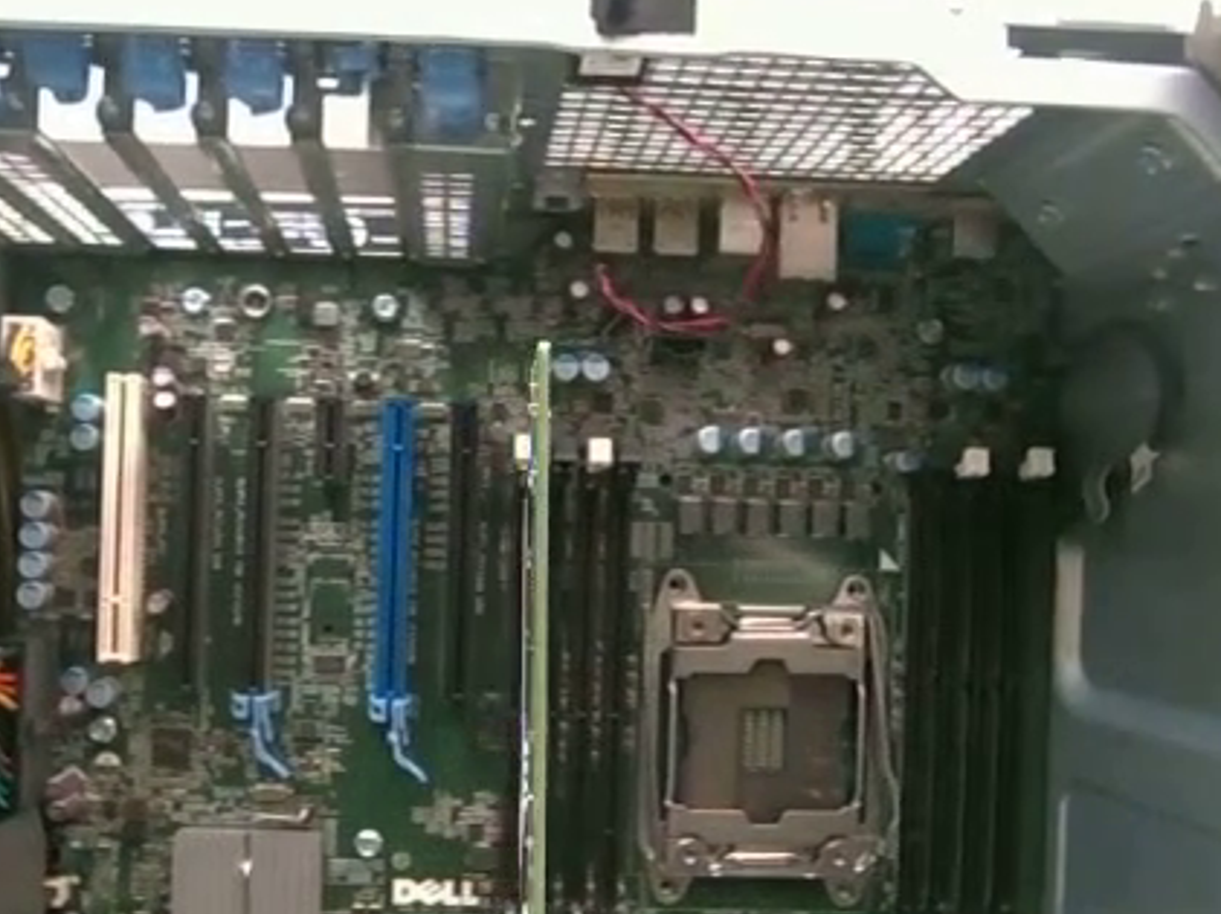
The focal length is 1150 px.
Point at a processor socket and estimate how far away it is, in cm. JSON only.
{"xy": [761, 712], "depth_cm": 35.3}
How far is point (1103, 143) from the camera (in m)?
0.258
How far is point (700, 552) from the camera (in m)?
0.355
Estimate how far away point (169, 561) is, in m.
0.350
